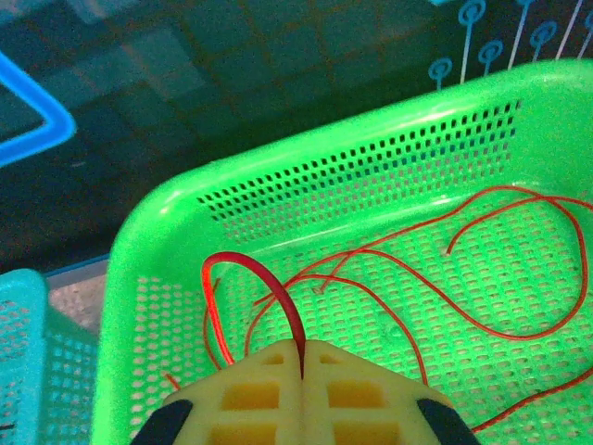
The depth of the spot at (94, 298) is 37.7 cm.
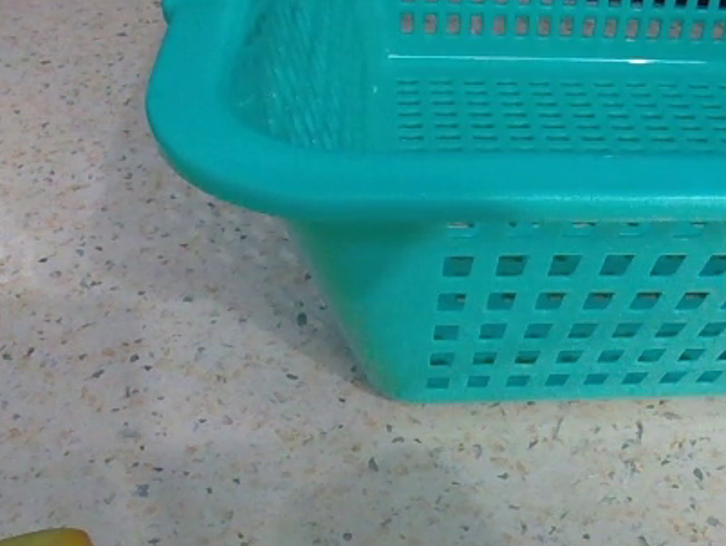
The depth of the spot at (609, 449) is 18.8 cm.
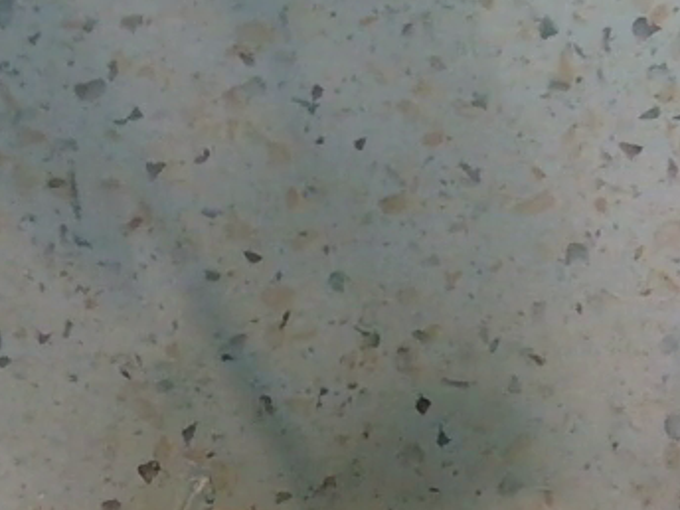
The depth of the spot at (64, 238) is 9.6 cm.
